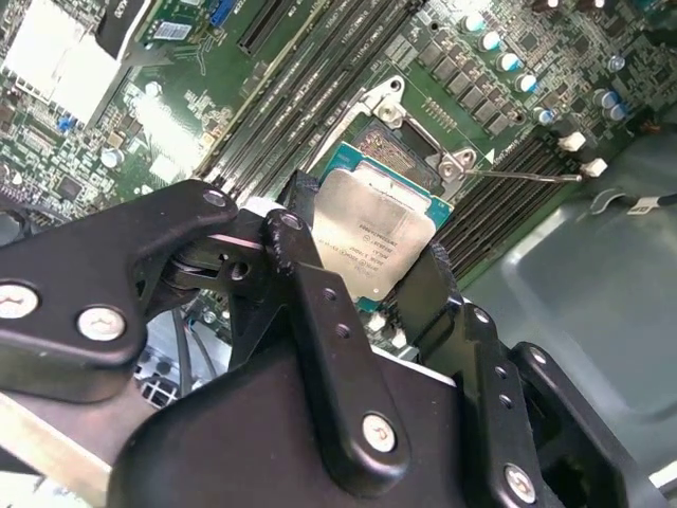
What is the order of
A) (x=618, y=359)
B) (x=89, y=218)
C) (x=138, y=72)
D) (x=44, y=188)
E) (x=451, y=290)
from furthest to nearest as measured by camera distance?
1. (x=44, y=188)
2. (x=138, y=72)
3. (x=618, y=359)
4. (x=451, y=290)
5. (x=89, y=218)

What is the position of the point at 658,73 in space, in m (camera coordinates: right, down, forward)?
(0.167, -0.092, 0.215)

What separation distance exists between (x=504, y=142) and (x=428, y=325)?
14.3 centimetres

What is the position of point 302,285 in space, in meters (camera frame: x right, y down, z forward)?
(-0.007, 0.007, 0.087)

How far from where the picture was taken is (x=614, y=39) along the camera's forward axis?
20.8 cm

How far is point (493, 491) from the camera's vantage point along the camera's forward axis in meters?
0.065

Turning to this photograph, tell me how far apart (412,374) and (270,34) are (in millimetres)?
182

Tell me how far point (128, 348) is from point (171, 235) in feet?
0.106

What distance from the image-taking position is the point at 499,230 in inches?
9.88

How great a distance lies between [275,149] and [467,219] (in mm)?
117

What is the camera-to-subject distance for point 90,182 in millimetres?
237

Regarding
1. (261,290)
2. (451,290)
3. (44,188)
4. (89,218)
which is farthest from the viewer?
(44,188)

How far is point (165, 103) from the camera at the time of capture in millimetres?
219

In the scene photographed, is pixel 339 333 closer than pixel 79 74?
Yes

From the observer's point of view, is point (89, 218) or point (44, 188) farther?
point (44, 188)

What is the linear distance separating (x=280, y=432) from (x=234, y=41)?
0.652ft

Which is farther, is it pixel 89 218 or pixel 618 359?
pixel 618 359

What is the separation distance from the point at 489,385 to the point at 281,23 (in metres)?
0.190

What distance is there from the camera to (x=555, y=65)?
0.699ft

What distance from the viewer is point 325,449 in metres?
0.063

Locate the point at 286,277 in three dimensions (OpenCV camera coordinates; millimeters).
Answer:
(-11, 6, 92)

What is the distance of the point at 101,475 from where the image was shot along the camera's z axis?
5.5cm

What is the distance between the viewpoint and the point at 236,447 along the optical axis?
0.193 feet
